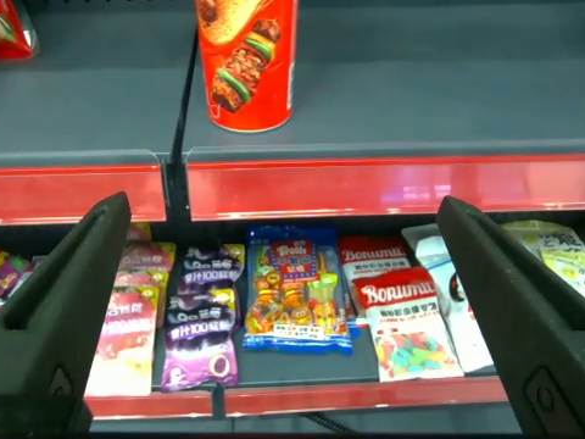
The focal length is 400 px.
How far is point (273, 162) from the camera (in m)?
0.27
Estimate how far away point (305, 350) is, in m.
0.59
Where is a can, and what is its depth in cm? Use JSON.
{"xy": [248, 28], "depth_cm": 24.1}
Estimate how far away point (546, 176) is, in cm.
27.7
